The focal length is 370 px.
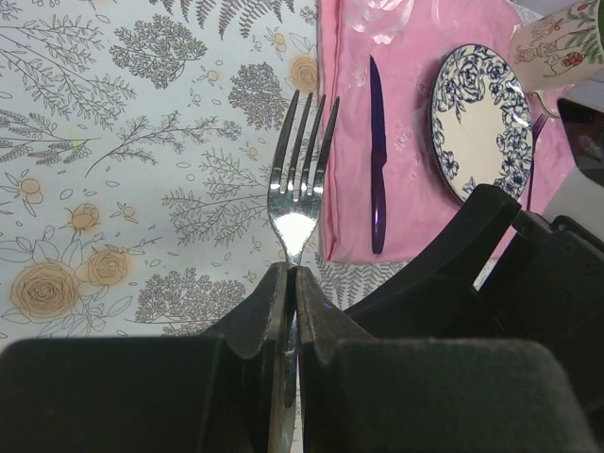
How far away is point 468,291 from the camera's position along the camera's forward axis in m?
0.173

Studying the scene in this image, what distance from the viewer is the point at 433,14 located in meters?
0.441

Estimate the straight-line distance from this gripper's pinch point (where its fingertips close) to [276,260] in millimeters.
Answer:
194

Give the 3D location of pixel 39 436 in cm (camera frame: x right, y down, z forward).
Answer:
(-2.0, 1.6, 2.9)

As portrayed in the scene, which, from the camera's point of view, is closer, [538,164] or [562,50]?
[562,50]

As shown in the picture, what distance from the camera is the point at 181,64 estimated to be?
0.991 ft

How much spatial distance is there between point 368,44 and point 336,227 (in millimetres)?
203

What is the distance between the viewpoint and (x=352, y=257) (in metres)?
0.371

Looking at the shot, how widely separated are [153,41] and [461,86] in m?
0.372

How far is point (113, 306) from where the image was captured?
27.3 cm

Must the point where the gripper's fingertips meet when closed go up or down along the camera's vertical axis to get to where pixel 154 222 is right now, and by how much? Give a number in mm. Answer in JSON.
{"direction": "up", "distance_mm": 24}

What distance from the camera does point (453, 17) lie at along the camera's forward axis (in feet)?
1.502

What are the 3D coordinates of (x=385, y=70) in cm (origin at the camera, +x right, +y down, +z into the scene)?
(10.1, -17.6, 40.7)

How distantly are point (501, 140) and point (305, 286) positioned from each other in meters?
0.508

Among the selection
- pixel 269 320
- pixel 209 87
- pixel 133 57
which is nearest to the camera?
pixel 269 320

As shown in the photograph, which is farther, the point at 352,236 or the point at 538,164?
the point at 538,164

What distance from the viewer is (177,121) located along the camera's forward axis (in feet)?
0.983

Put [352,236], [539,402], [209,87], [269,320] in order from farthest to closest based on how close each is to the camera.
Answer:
[352,236]
[209,87]
[269,320]
[539,402]

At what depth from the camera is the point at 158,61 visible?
0.959 feet

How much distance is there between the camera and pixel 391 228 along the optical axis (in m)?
0.409

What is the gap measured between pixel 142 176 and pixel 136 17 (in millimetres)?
124

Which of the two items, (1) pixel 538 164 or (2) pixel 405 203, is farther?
(1) pixel 538 164

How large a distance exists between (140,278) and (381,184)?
25.8 cm

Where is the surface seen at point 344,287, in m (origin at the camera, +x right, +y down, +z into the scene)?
(0.052, 0.059, 0.382)

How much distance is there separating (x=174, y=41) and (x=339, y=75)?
0.160m

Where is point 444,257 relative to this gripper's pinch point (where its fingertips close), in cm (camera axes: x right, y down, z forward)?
(6.8, -0.6, 1.6)

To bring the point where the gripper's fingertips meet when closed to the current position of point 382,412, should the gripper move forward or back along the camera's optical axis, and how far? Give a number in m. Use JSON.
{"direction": "back", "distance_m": 0.115}
